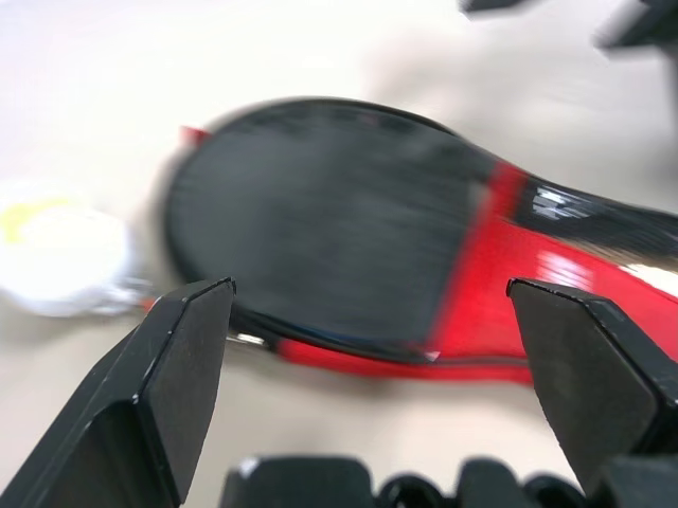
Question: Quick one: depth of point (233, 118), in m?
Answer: 0.262 m.

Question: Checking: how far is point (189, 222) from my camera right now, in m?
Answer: 0.204 m.

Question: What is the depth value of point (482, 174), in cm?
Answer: 24.1 cm.

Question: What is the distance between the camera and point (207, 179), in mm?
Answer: 225 mm.

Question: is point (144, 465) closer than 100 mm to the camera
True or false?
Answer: True.

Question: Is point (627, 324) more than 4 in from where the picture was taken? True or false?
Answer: False.

